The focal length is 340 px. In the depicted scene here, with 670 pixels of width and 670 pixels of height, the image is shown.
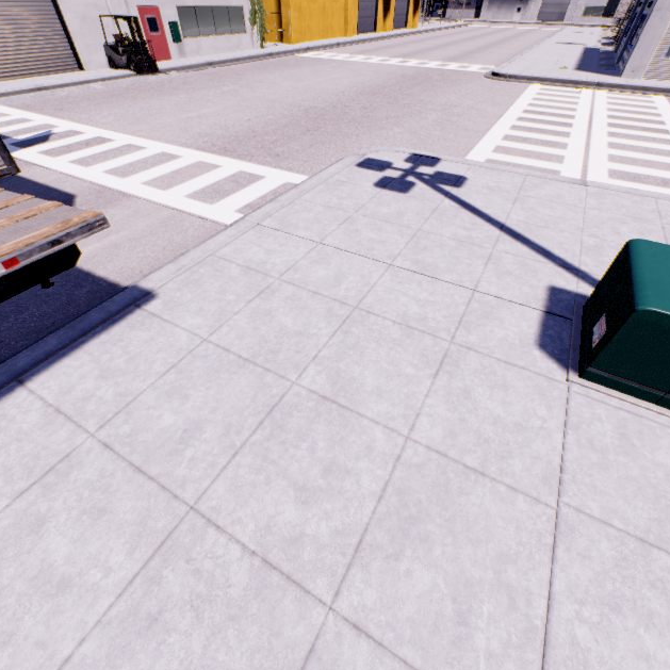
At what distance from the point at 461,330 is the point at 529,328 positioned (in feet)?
2.80

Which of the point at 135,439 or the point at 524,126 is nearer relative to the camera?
the point at 135,439

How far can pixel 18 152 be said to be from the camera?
928cm

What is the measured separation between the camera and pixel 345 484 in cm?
281

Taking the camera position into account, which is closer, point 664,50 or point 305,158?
point 305,158

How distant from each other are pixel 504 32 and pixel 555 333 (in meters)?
64.7

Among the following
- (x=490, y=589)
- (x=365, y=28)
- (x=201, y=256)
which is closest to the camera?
(x=490, y=589)

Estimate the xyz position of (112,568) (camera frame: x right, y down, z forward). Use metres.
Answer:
(-1.55, 1.63, 2.38)

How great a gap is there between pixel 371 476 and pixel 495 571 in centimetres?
106

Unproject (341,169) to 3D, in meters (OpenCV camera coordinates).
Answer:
(0.15, -3.82, 7.88)

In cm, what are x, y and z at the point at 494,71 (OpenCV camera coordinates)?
(898, -1479, 1911)

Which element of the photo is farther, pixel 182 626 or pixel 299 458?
pixel 299 458

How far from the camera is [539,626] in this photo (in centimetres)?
219

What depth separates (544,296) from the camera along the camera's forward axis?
15.1ft

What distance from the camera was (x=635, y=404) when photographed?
337cm

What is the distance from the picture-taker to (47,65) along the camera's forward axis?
53.9 ft

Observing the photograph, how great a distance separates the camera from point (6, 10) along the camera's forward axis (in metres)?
14.7

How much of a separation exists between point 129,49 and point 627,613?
2498 centimetres

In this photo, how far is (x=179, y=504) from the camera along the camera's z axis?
8.81 feet

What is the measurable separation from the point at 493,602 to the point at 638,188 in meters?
9.91

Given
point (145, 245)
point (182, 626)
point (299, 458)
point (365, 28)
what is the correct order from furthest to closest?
point (365, 28) > point (145, 245) > point (299, 458) > point (182, 626)

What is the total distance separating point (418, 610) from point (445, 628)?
185 millimetres

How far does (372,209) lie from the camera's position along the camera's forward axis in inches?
254
